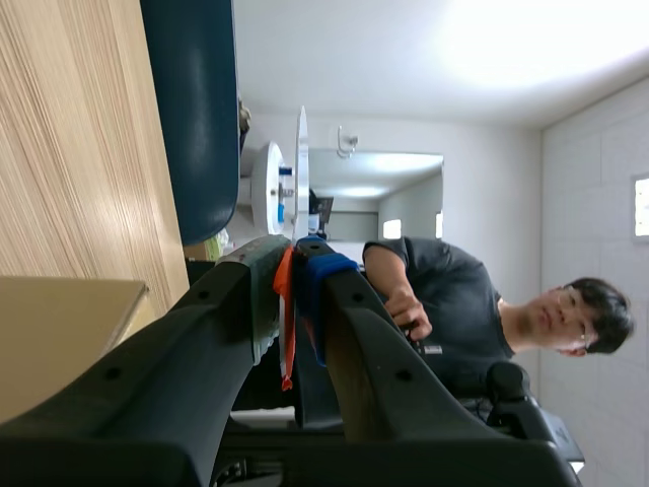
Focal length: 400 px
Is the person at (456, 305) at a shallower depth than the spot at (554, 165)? Yes
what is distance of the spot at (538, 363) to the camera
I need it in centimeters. About 259.5 cm
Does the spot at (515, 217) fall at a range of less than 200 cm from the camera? No
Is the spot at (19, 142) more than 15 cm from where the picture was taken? Yes
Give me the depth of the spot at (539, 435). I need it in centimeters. About 80.0 cm
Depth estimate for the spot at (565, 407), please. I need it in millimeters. About 2343 mm
